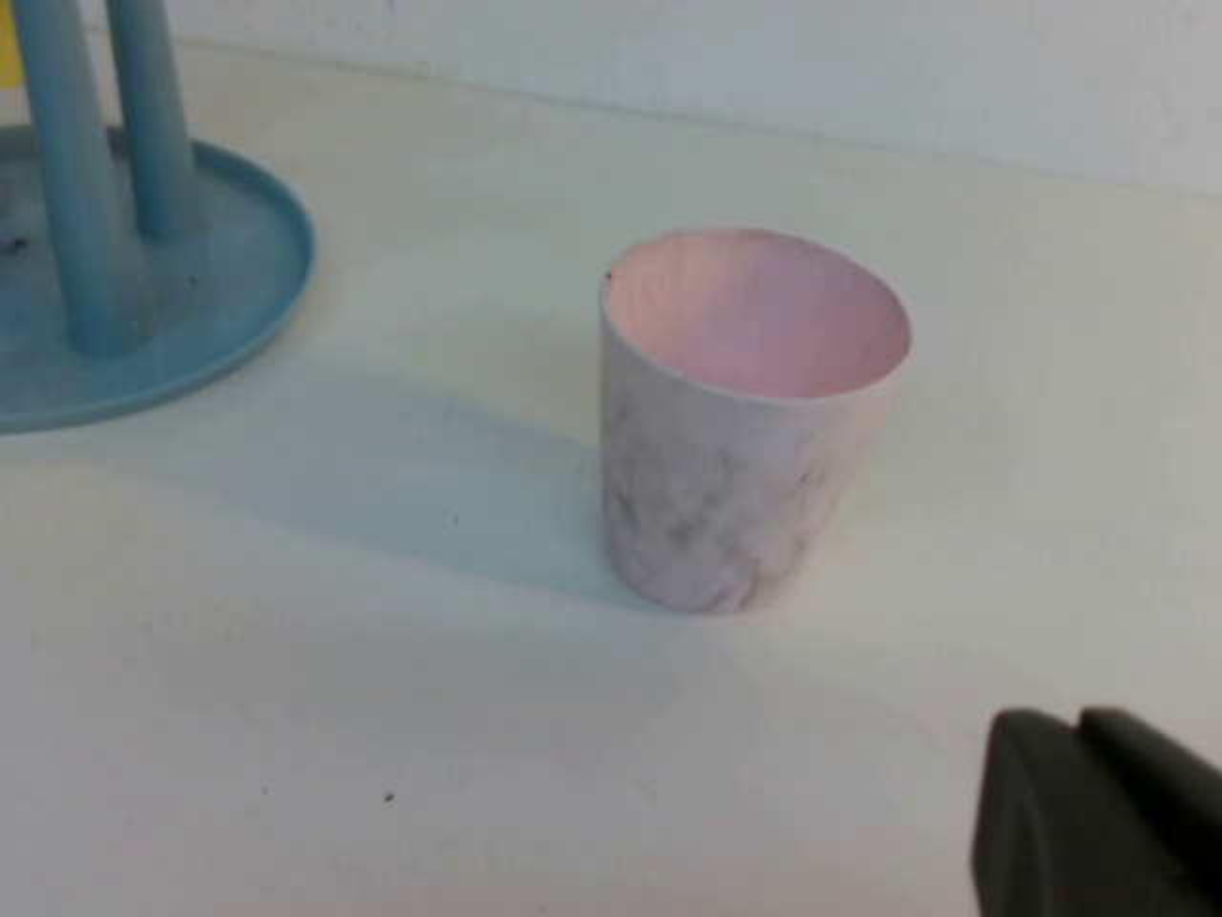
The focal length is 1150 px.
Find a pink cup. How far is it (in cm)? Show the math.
Position in the image: (757, 348)
Endpoints: (756, 232), (756, 604)
Apparent size = 604 - 232 = 372 px
True size ~ 10.7 cm
Distance = focal length * true size / apparent size = 1150 * 10.7 / 372 = 33.1 cm
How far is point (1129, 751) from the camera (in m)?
0.103
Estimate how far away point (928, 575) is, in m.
0.366
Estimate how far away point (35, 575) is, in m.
0.318
